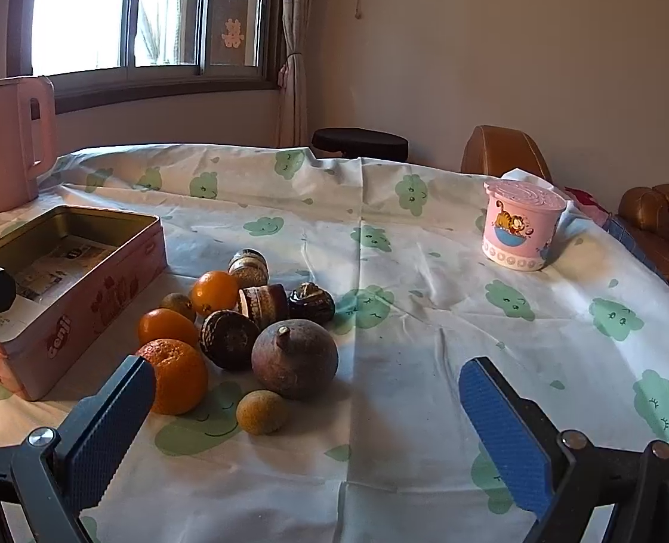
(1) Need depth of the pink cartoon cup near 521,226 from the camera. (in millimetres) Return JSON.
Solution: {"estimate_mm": 359}
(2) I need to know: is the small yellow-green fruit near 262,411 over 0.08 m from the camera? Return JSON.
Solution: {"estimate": true}
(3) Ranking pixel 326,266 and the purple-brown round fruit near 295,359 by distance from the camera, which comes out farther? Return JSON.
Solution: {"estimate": "pixel 326,266"}
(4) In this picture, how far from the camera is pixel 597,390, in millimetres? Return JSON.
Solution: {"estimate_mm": 215}
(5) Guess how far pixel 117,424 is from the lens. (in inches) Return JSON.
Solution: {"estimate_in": 3.1}
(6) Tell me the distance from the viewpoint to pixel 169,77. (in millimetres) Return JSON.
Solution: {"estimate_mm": 1470}
